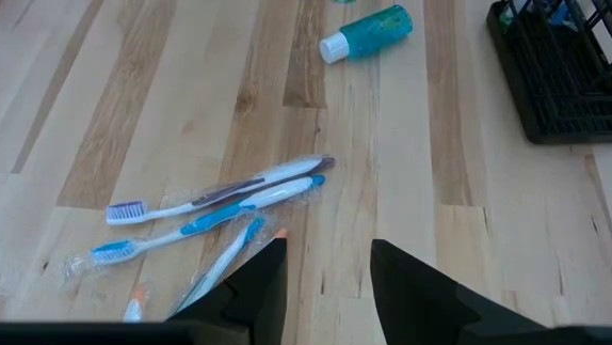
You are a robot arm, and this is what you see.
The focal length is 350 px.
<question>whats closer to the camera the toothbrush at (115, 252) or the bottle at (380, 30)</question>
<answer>The toothbrush</answer>
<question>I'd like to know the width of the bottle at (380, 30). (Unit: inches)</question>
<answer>1.3 in</answer>
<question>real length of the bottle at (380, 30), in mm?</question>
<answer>94 mm</answer>
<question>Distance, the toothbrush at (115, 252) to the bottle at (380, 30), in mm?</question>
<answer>299 mm</answer>
